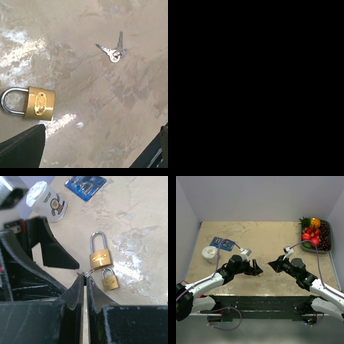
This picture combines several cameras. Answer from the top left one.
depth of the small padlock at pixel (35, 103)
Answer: ~23.8 cm
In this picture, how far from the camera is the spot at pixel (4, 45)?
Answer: ~24.3 cm
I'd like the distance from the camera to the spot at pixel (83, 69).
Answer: ~29.1 cm
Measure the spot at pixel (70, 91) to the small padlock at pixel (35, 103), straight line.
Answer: ~5.3 cm
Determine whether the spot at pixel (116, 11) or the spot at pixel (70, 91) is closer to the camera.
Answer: the spot at pixel (70, 91)
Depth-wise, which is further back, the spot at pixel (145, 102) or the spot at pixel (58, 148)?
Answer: the spot at pixel (145, 102)
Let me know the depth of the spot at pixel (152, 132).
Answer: ~34.6 cm
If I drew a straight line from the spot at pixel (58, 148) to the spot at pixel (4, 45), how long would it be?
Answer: ~13.6 cm
